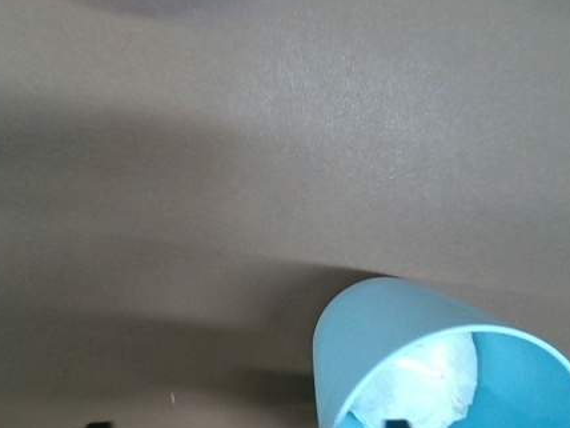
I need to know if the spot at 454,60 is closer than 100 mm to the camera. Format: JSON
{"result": false}
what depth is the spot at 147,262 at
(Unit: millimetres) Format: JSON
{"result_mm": 195}
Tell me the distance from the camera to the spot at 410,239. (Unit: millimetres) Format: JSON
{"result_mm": 204}
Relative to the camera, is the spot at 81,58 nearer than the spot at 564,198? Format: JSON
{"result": true}
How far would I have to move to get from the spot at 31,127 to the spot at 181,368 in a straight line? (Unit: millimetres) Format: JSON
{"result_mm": 106}
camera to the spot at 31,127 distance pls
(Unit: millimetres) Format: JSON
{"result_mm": 183}
